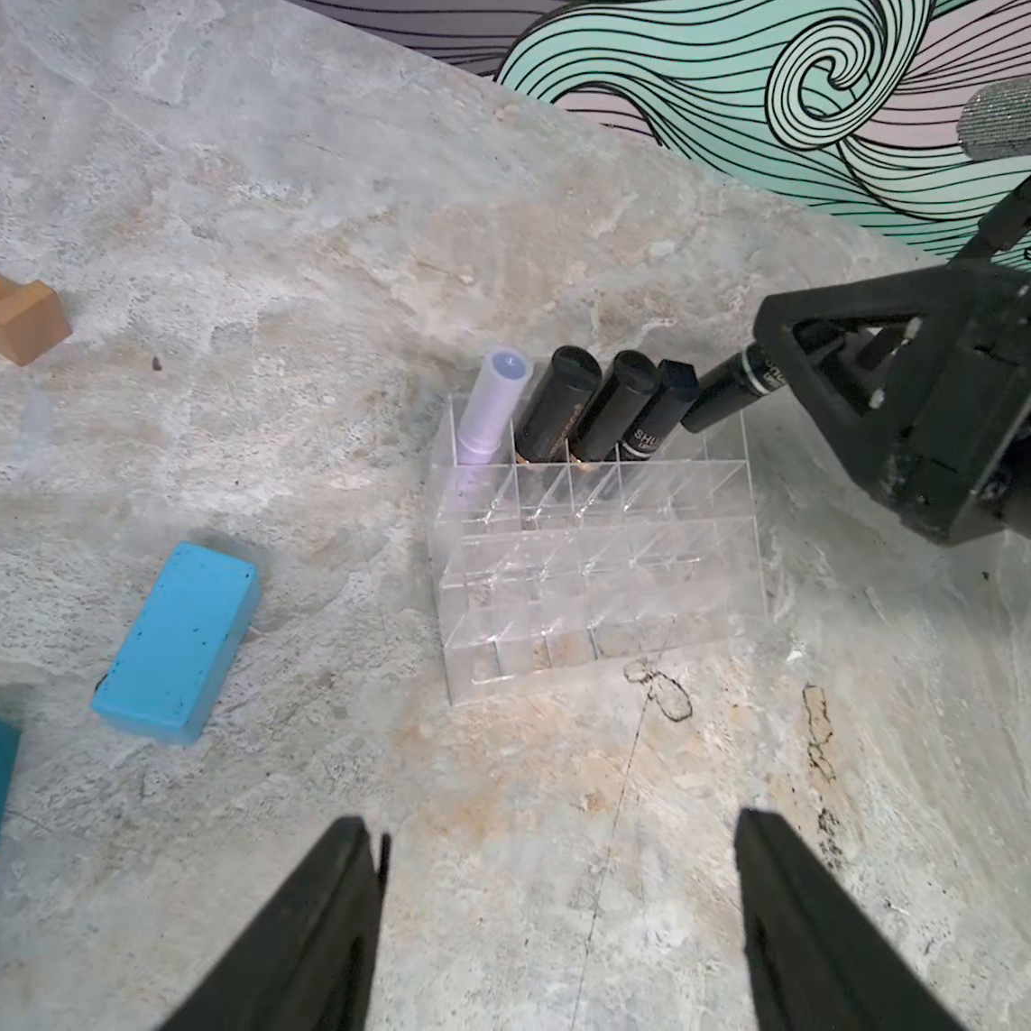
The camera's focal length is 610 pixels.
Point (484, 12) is 2.7 cm above the table.
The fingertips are 15.7 cm off the table.
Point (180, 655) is 2.9 cm above the table.
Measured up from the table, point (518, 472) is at 5.3 cm.
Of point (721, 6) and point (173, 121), point (173, 121) is lower.
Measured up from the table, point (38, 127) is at 0.0 cm.
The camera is 25.7 cm above the table.
